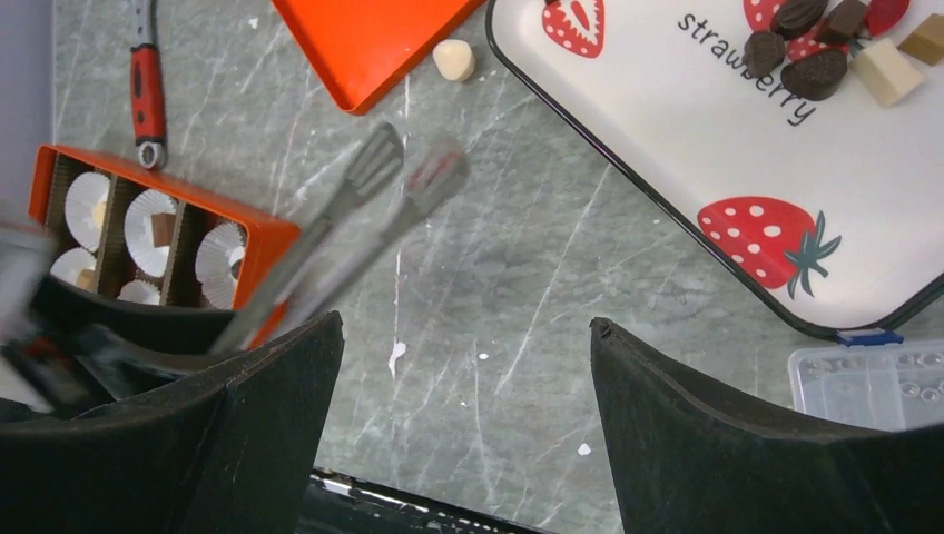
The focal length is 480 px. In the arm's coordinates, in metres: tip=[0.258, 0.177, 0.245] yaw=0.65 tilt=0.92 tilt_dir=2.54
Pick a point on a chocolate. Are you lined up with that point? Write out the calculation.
Chocolate: pixel (810, 77)
Where the gripper would land if it went straight down: (594, 286)
Gap right in the picture ≈ 0.138 m
Gap up in the picture ≈ 0.135 m
Picture right, in the arm's axes = (cos(yaw), sin(yaw)) = (cos(0.65), sin(0.65)) = (0.796, 0.605)
Picture up, in the arm's axes = (-sin(yaw), cos(yaw)) = (-0.605, 0.796)
Move = gap right * picture right + gap up * picture up = 0.138 * (0.796, 0.605) + 0.135 * (-0.605, 0.796) = (0.028, 0.191) m
Goal = tip + move = (0.258, 0.177) + (0.028, 0.191) = (0.286, 0.368) m
Distance to move = sqrt(0.028^2 + 0.191^2) = 0.193 m
Lined up (within 0.02 m)? 0.193 >= 0.02, so no
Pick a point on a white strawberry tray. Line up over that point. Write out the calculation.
White strawberry tray: pixel (797, 180)
Where the gripper would land if it went straight down: (594, 286)
Gap right in the picture ≈ 0.133 m
Gap up in the picture ≈ 0.072 m
Picture right, in the arm's axes = (cos(yaw), sin(yaw)) = (cos(0.65), sin(0.65)) = (0.796, 0.605)
Picture up, in the arm's axes = (-sin(yaw), cos(yaw)) = (-0.605, 0.796)
Move = gap right * picture right + gap up * picture up = 0.133 * (0.796, 0.605) + 0.072 * (-0.605, 0.796) = (0.062, 0.138) m
Goal = tip + move = (0.258, 0.177) + (0.062, 0.138) = (0.320, 0.315) m
Distance to move = sqrt(0.062^2 + 0.138^2) = 0.151 m
Lined up before moving (within 0.02 m)? 0.151 >= 0.02, so no
